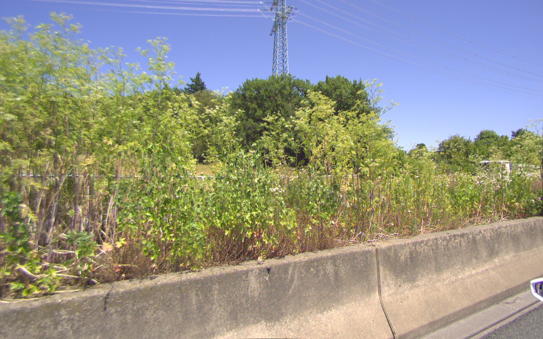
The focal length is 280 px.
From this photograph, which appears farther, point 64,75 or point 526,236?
point 526,236

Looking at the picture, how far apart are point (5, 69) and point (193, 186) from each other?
145 centimetres

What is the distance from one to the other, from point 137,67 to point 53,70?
2.01 feet

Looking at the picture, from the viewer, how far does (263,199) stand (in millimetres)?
2652

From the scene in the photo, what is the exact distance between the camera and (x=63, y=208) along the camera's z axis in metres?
2.41

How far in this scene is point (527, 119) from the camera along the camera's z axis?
18.8ft

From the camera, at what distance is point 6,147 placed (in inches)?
72.4

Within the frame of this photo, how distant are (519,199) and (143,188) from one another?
5822 mm

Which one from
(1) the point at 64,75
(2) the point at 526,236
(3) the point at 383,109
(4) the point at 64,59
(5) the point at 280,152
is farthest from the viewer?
(2) the point at 526,236

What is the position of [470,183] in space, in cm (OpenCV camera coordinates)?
(338, 19, 478)

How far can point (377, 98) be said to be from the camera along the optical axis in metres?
3.22

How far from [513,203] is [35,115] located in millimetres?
6558

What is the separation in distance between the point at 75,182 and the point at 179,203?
41.6 inches

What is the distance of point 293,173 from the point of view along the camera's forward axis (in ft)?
11.8

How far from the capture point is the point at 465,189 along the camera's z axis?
4.82 meters

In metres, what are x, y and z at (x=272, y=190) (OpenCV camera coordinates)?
(-0.01, 0.23, 3.43)

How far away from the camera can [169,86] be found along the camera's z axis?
220 cm

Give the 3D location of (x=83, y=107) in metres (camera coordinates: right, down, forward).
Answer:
(-1.78, -0.58, 2.60)

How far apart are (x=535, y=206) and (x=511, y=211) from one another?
83 cm

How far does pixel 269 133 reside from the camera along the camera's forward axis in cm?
391

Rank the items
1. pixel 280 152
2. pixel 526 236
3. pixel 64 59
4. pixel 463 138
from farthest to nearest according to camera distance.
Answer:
pixel 463 138, pixel 526 236, pixel 280 152, pixel 64 59

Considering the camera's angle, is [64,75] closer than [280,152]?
Yes

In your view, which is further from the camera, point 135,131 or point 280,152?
point 280,152
